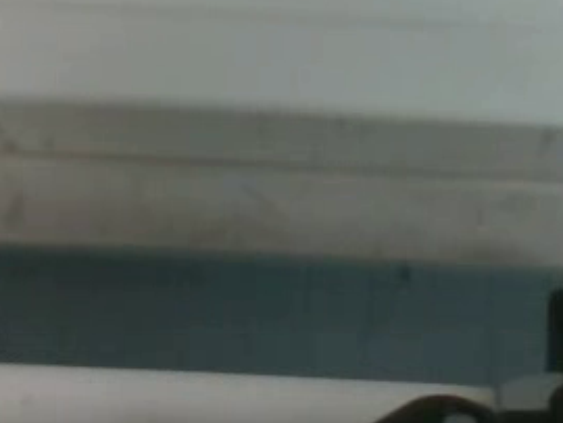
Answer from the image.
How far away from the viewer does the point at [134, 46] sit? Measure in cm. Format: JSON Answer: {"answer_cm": 22.3}
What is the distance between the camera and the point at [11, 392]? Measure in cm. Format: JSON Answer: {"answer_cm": 21.0}
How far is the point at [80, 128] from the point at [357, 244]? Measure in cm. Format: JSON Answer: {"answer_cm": 5.9}
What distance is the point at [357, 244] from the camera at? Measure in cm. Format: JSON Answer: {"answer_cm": 24.7}
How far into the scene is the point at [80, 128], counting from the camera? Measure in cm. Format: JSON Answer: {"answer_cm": 22.4}
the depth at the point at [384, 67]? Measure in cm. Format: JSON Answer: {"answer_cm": 22.0}
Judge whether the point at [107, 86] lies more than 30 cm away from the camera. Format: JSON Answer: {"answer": false}
